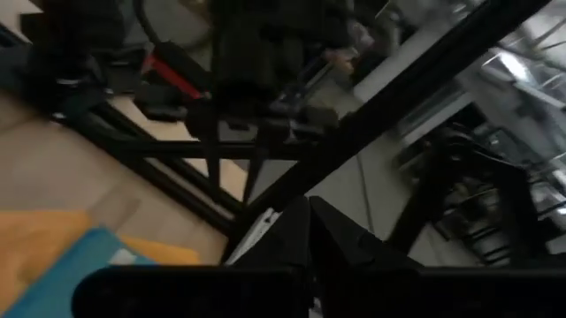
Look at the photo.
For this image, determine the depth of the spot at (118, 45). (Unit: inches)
15.5 in
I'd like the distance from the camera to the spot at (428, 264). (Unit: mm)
3325 mm
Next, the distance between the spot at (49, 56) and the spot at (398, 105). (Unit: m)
0.447 m
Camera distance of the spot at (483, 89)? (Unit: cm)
419.8 cm
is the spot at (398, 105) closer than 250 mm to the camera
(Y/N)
N
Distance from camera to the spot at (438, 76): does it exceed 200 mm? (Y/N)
Y
